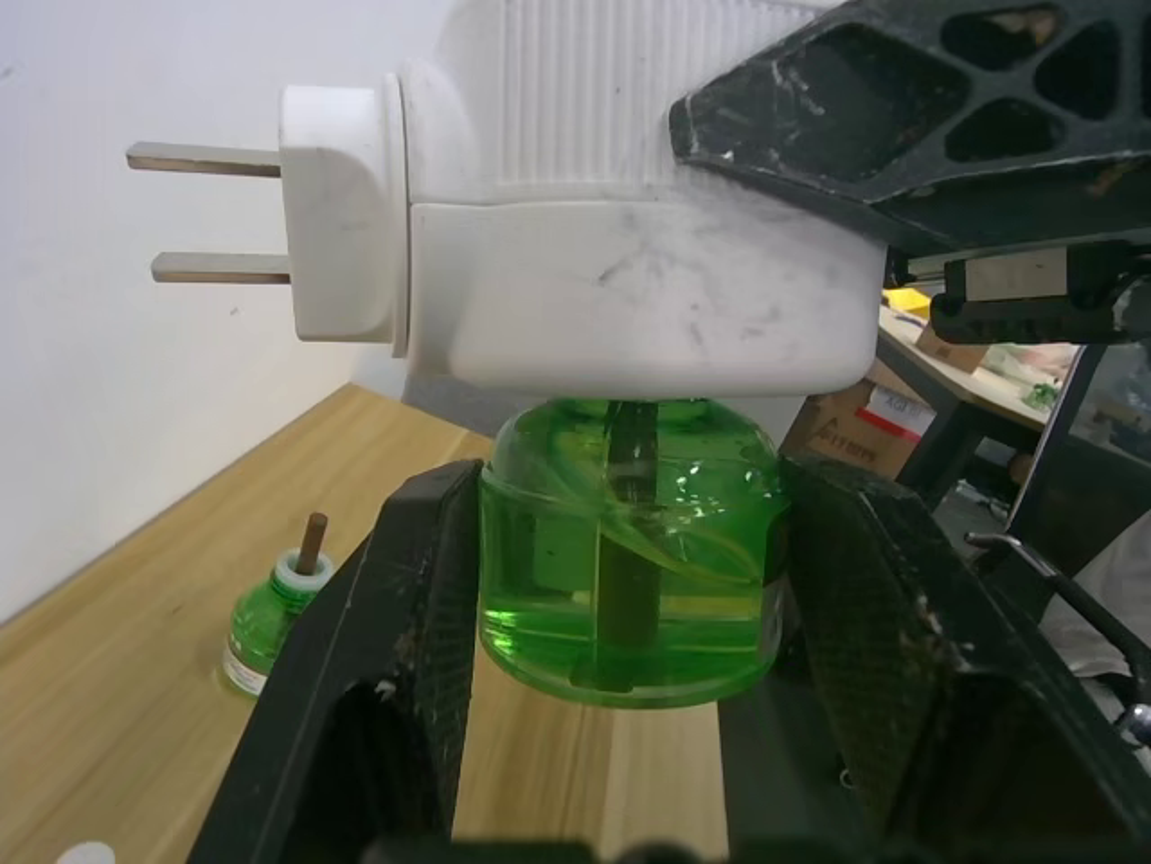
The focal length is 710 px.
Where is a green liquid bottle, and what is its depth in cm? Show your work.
Location: (633, 517)
Endpoints: (482, 553), (781, 553)
Size in the image = 781 - 482 = 299 px
Actual size ~ 3.7 cm
Depth = focal length * actual size / size in the image = 710 * 3.7 / 299 = 8.8 cm
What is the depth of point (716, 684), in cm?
8.7
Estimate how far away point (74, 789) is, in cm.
22.0
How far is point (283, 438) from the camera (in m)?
0.427
